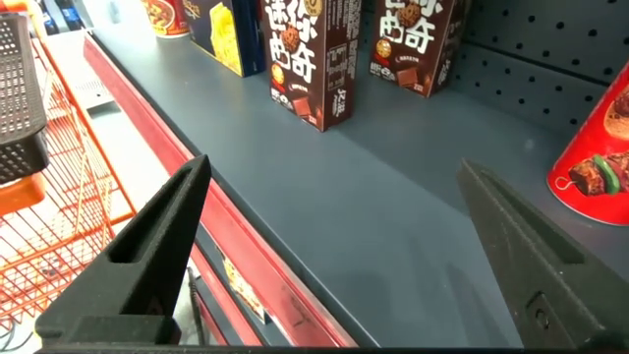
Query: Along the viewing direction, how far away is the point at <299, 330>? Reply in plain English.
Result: It's about 0.226 meters away.
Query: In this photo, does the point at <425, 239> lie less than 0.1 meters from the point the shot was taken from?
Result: no
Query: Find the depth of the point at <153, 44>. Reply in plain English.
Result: Looks like 0.504 meters.
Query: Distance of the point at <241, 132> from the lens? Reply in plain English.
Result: It's about 0.341 meters away.
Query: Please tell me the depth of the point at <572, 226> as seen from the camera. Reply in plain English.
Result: Roughly 0.248 meters.
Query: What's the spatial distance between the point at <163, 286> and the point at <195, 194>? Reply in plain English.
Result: My estimate is 0.032 meters.
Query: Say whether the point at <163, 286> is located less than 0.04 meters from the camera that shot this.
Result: no
